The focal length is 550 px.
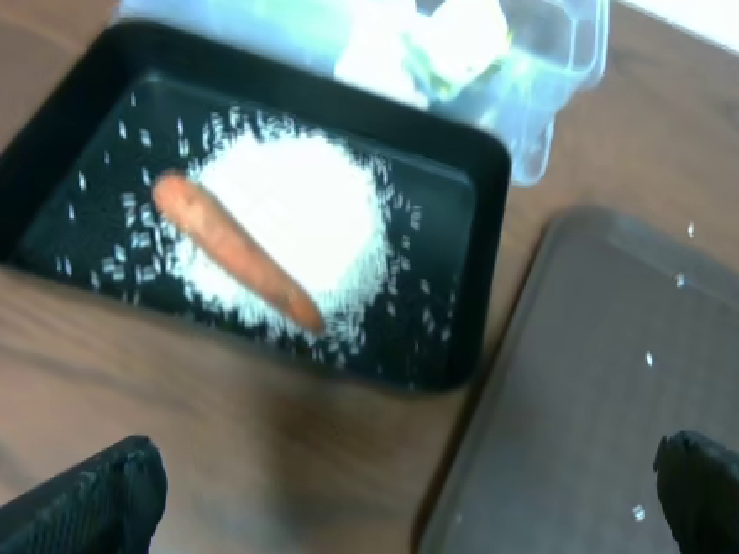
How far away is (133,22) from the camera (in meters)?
0.356

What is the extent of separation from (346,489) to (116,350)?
14.3 centimetres

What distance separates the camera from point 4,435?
0.274 meters

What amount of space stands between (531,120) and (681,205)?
0.159 m

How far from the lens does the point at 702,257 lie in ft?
1.280

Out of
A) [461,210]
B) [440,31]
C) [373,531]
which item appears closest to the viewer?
[373,531]

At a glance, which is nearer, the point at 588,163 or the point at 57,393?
the point at 57,393

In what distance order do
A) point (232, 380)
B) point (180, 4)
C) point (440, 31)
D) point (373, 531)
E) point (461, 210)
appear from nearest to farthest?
point (373, 531) < point (232, 380) < point (440, 31) < point (461, 210) < point (180, 4)

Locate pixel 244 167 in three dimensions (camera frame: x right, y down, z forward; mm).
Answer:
(-82, -73, 364)

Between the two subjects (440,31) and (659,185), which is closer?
(440,31)

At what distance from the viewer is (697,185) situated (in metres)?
0.431

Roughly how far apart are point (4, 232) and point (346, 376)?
0.664ft

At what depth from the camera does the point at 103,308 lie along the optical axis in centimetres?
31.0

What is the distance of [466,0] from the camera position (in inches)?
14.46

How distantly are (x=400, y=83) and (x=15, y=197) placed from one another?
240 mm

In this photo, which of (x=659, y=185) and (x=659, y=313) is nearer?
(x=659, y=313)

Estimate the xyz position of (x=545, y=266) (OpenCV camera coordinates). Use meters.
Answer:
(0.120, -0.008, 0.365)

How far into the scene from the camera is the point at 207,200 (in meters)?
0.321

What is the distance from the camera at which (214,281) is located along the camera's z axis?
0.323m

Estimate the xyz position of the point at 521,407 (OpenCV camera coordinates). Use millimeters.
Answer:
(90, 77, 317)

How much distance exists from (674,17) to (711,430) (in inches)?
16.87

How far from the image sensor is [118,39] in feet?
1.171

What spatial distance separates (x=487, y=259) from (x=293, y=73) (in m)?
0.176
